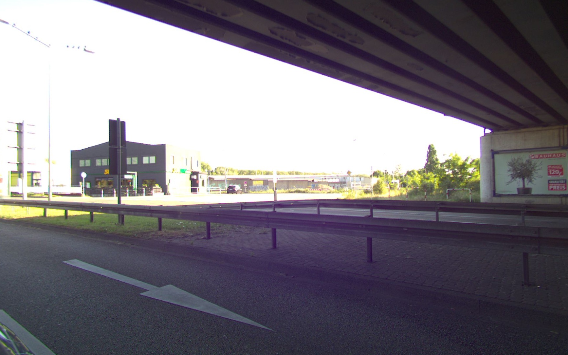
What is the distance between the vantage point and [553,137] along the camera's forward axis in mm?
19970

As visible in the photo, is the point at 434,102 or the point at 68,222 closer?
the point at 68,222

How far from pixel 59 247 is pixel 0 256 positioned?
1157mm

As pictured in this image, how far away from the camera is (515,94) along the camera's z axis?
14.2 meters

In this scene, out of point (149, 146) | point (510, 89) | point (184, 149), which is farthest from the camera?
point (184, 149)

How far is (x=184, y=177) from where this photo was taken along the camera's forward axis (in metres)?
51.7

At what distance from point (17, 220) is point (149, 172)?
36074mm

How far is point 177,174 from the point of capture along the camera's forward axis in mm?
49832

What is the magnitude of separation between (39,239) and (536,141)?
25.3 meters

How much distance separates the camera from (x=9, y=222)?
12785mm

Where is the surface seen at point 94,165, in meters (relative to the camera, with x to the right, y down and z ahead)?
(-29.97, -1.88, 50.20)

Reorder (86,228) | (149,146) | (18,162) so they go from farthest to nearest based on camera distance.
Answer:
(149,146)
(18,162)
(86,228)

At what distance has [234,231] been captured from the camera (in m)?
8.91

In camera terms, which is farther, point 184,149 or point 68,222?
point 184,149

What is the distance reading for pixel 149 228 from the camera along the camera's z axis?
29.9 feet

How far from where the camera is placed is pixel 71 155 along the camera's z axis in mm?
51350

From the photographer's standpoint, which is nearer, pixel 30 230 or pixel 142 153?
pixel 30 230

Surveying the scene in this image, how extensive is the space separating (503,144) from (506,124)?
1.22m

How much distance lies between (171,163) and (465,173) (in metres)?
43.6

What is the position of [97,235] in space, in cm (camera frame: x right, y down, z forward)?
(-525, 158, 894)

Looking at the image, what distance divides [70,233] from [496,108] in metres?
18.8

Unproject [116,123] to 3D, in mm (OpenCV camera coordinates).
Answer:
(-5656, -1775, 10778)

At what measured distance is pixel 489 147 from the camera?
21.9m
